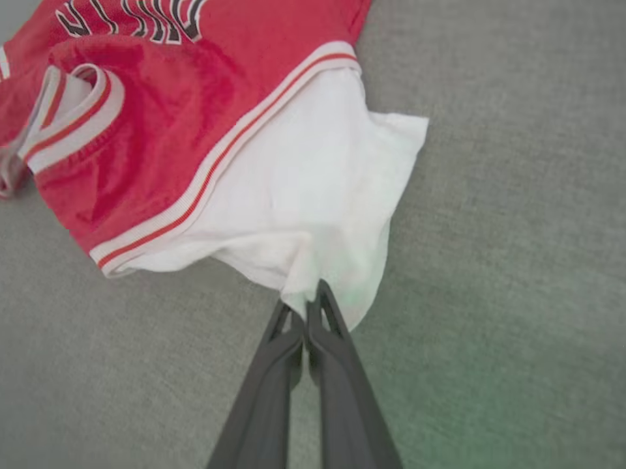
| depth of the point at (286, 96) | 16 cm |
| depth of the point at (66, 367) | 17 cm |
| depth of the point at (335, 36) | 16 cm |
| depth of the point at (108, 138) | 16 cm |
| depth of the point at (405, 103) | 16 cm |
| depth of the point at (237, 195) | 15 cm |
